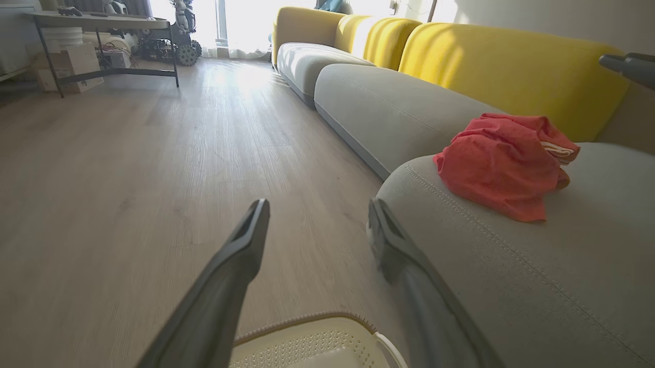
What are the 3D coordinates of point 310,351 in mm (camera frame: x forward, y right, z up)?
(440, -26, -313)

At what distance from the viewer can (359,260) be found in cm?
73.6

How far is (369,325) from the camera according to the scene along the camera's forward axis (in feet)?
1.397

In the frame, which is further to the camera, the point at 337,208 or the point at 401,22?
the point at 401,22

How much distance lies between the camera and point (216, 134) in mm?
1355

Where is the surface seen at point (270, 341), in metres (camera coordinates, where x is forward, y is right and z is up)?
(0.396, -0.087, -0.265)

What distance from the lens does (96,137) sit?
116.6cm

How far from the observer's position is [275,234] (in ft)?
2.573

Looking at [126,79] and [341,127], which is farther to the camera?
[126,79]

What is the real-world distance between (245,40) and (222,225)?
132.83 inches

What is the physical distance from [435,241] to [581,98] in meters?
0.976

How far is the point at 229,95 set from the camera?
1.968 m

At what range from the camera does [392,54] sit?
183.3 cm

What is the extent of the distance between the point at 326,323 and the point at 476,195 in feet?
1.117

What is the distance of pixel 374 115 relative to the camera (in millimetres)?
1066

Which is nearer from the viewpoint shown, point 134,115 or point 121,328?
point 121,328

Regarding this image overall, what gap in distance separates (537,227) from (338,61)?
64.98 inches

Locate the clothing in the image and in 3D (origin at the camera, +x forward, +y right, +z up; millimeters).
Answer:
(501,163), at (410, 294, 22)

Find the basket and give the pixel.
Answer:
[307, 342]
